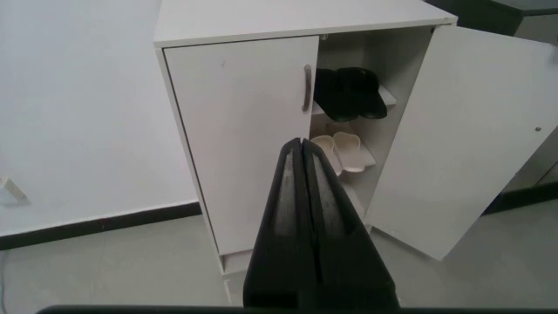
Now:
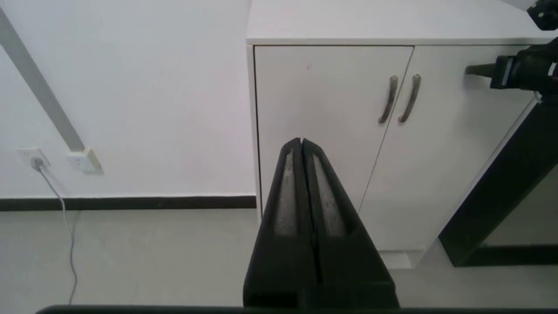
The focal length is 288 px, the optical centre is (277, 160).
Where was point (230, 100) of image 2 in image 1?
[160, 107]
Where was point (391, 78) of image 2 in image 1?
[305, 68]
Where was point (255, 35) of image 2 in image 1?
[164, 37]
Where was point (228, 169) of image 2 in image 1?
[172, 178]
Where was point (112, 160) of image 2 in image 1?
[38, 187]
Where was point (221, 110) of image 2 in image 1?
[152, 118]
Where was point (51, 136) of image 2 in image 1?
out of view
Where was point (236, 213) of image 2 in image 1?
[188, 221]
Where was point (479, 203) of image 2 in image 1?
hidden
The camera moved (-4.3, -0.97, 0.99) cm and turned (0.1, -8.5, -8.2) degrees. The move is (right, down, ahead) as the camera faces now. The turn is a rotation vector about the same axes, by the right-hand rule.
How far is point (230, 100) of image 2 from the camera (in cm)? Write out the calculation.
Same point in image 1: (160, 107)
Lens distortion: small
With the camera's turn undone = (160, 107) rotated by (-0.1, 8.5, 8.2) degrees = (215, 97)
Parallax in x = 215 - 230 = -15 px
Pixels from centre = 215 - 277 = -62 px
Depth = (focal length * move right - pixels from centre * move ahead) / parallax = (288 * (-4.3) - (-62) * 0.99) / (-15) = (-1238.4 - (-61.38)) / (-15) = -1177.02 / (-15) = 78.5 cm
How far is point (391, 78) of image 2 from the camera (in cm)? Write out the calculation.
Same point in image 1: (305, 68)
Lens distortion: small
With the camera's turn undone = (305, 68) rotated by (-0.1, 8.5, 8.2) degrees = (362, 74)
Parallax in x = 362 - 391 = -29 px
Pixels from centre = 362 - 277 = 85 px
Depth = (focal length * move right - pixels from centre * move ahead) / parallax = (288 * (-4.3) - 85 * 0.99) / (-29) = (-1238.4 - 84.15) / (-29) = -1322.55 / (-29) = 45.6 cm
